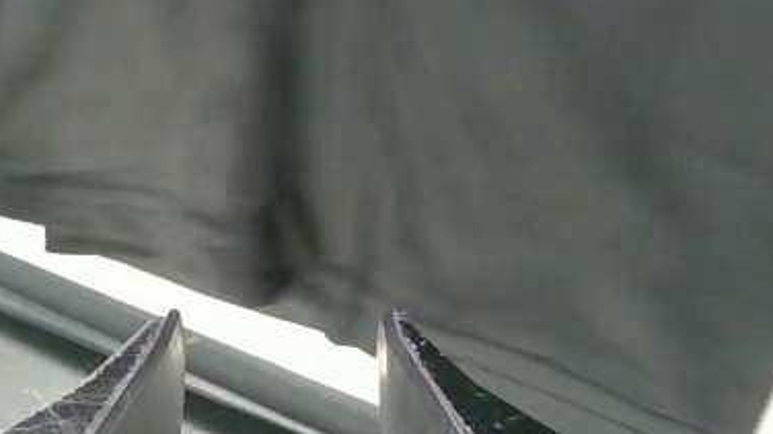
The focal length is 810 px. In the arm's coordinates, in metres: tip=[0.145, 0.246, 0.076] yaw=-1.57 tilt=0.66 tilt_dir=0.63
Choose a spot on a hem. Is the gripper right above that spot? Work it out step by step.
Hem: pixel (601, 404)
Spot straight below the gripper: (384, 225)
Error right in the image ≈ 0.057 m
Error up in the image ≈ -0.040 m
Image right, in the arm's axes = (cos(yaw), sin(yaw)) = (cos(-1.57), sin(-1.57)) = (0.001, -1.000)
Image up, in the arm's axes = (-sin(yaw), cos(yaw)) = (1.000, 0.001)
Move = error right · image right + error up · image up = 0.057 · (0.001, -1.000) + (-0.040) · (1.000, 0.001) = (-0.040, -0.057) m
Target = tip + move = (0.145, 0.246) + (-0.040, -0.057) = (0.105, 0.189) m
Length of the move = √((-0.040)² + (-0.057)²) = 0.070 m
Lined up (within 0.02 m)? 0.070 ≥ 0.02, so no
